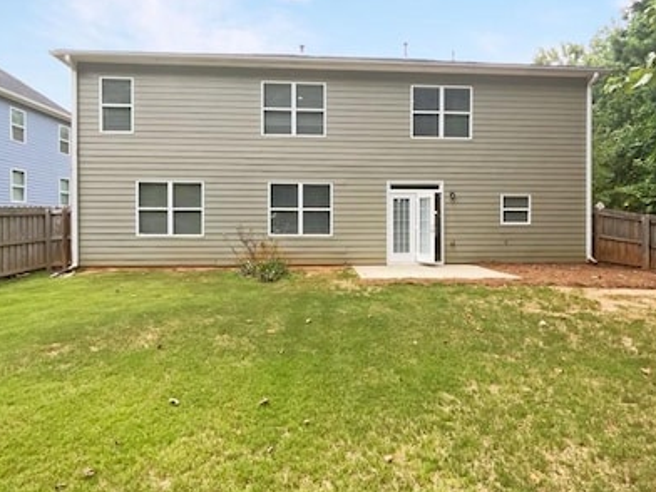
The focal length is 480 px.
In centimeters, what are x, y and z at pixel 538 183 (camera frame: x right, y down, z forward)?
(572, -172, 1252)

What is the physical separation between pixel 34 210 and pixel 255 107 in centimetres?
563

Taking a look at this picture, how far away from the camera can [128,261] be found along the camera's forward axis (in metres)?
12.3

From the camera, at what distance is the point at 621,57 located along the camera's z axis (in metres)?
15.6

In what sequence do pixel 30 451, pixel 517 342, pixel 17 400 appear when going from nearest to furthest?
pixel 30 451 → pixel 17 400 → pixel 517 342

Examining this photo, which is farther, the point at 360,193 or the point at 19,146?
the point at 19,146

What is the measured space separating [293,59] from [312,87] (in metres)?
0.84

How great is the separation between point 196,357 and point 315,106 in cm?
902

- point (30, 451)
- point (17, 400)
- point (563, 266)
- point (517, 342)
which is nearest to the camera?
point (30, 451)

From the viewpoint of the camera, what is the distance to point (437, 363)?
14.8ft

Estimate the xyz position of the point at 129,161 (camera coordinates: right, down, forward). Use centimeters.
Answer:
(-494, -214, 1220)

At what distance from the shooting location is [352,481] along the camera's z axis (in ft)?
9.13

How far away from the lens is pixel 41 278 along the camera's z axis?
1036cm

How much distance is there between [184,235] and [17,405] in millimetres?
8870

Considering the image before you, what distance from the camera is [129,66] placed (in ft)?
39.3

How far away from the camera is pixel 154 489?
2.72 meters

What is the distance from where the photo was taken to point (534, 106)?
12358 millimetres

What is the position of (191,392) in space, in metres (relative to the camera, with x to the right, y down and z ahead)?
(-1.08, 1.17, 3.92)

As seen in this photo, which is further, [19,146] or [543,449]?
[19,146]

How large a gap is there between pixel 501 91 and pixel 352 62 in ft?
13.4

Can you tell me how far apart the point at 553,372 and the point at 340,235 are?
27.8 ft

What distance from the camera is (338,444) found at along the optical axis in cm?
316

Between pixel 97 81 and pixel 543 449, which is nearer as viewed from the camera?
pixel 543 449
